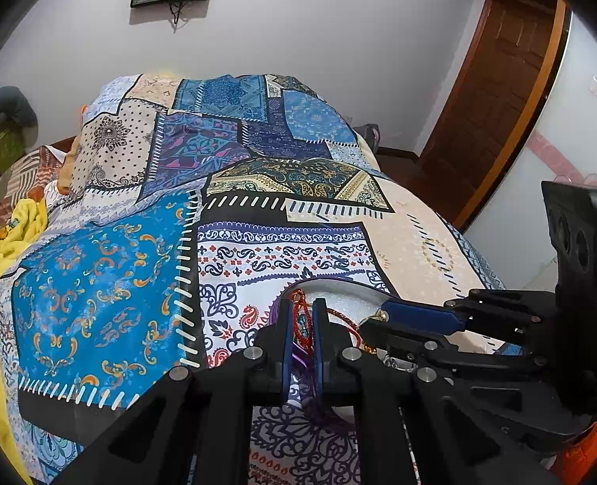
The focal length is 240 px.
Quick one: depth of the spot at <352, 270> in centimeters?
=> 21.7 cm
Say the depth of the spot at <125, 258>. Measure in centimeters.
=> 17.0 cm
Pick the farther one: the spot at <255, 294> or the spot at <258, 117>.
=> The spot at <258, 117>
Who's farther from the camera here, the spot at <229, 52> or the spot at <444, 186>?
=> The spot at <444, 186>
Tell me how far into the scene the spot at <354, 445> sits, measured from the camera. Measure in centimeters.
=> 10.9 cm
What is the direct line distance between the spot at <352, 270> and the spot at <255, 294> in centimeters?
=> 9.2 cm
